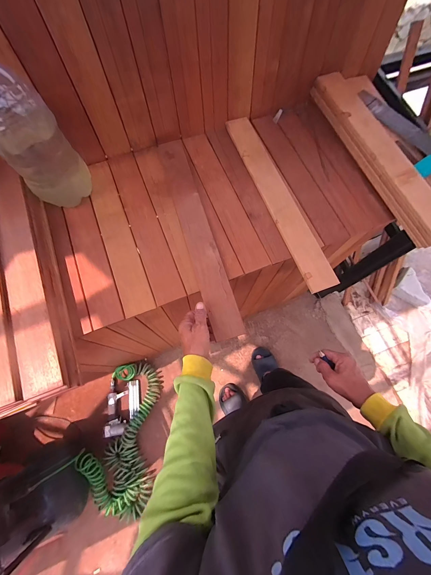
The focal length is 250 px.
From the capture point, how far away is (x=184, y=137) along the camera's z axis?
2.221 feet

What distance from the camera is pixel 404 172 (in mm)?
555

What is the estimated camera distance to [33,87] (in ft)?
1.577

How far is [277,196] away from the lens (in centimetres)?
61.2

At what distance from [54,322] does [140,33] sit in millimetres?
567

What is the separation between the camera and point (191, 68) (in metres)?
0.555

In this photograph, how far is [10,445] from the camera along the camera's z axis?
1.082 meters

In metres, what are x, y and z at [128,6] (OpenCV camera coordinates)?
(-0.152, -0.492, 0.447)

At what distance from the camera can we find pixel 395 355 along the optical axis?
52.02 inches

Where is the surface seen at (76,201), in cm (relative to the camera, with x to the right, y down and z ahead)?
(-32.7, -20.0, 59.4)

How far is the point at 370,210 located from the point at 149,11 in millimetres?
605

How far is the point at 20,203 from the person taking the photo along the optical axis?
0.532 m

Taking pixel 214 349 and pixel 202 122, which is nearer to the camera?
pixel 202 122

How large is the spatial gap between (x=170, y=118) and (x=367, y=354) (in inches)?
53.30

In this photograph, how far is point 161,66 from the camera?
0.533 metres

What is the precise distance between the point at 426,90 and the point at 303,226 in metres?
0.623

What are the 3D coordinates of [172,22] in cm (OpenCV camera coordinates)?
(-8.2, -50.3, 48.4)

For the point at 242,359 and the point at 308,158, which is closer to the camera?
the point at 308,158

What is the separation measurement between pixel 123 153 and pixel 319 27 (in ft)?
1.772

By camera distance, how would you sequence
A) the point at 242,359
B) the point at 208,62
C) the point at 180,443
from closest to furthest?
the point at 180,443 → the point at 208,62 → the point at 242,359

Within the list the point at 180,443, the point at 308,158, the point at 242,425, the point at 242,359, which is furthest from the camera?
the point at 242,359

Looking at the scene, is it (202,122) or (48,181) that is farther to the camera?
(202,122)

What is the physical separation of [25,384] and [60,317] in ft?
0.418
